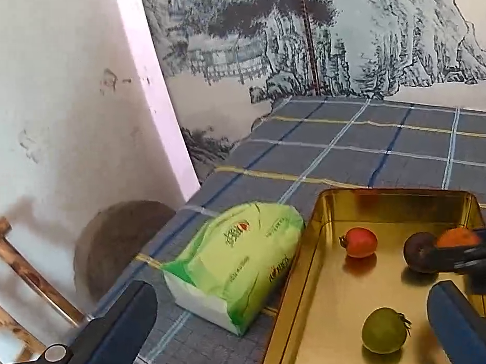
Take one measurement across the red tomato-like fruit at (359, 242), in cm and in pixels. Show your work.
Actual span ≈ 3.8 cm
Edge pixels: (340, 242), (377, 242)
Span in the image = 377 - 340 = 37 px
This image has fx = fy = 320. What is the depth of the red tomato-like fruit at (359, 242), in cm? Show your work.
Distance = focal length * actual span / span in the image = 320 * 3.8 / 37 = 32.9 cm
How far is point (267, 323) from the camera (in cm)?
28.3
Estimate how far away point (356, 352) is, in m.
0.243
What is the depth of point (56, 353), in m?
0.060
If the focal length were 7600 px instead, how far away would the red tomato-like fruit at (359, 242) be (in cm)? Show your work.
Distance = focal length * actual span / span in the image = 7600 * 3.8 / 37 = 780.5 cm
